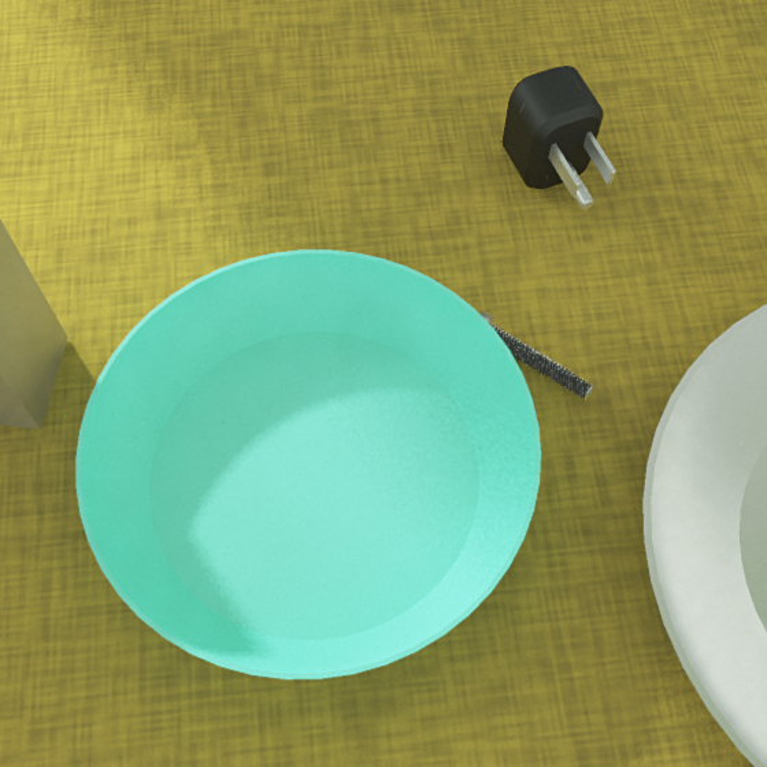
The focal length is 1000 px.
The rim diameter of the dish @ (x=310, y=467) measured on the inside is 12.3 centimeters.
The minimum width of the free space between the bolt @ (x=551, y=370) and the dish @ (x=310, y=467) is 1.4 centimeters.
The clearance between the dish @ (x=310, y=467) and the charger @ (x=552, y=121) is 5.8 centimeters.
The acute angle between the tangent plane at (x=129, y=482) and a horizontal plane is 55 deg.
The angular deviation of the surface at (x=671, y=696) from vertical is 90 deg.
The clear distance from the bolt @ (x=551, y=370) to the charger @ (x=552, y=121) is 4.6 centimeters.
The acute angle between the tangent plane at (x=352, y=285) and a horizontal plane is 61 deg.
